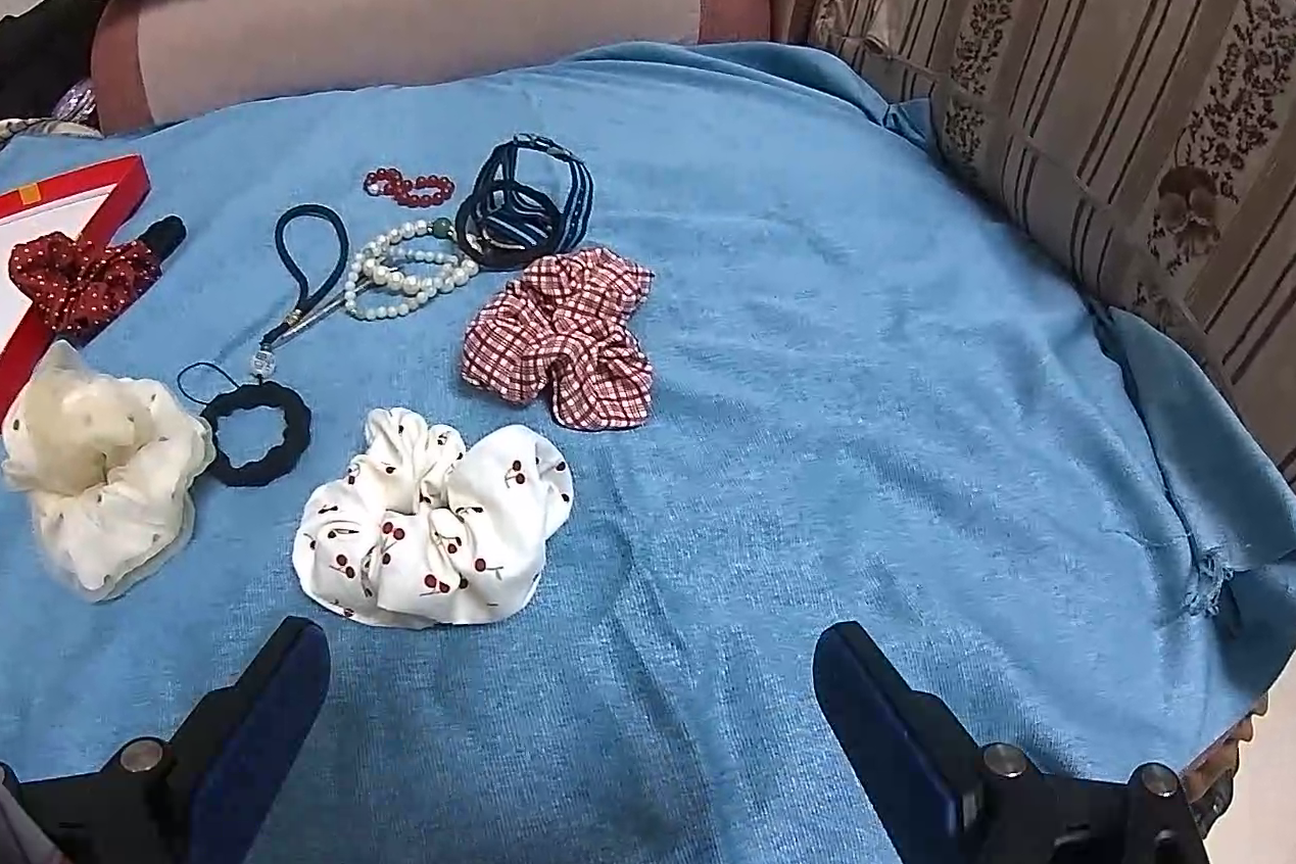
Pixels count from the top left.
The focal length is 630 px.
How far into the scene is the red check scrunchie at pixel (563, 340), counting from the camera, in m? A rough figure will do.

About 0.23 m

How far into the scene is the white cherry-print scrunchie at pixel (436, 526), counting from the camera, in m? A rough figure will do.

About 0.18 m

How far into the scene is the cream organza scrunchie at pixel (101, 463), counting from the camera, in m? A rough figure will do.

About 0.18 m

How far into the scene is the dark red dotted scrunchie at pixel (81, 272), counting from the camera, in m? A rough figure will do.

About 0.27 m

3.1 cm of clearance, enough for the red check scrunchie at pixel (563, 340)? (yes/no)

No

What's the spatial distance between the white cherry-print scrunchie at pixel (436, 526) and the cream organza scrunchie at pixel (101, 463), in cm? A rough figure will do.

About 13 cm

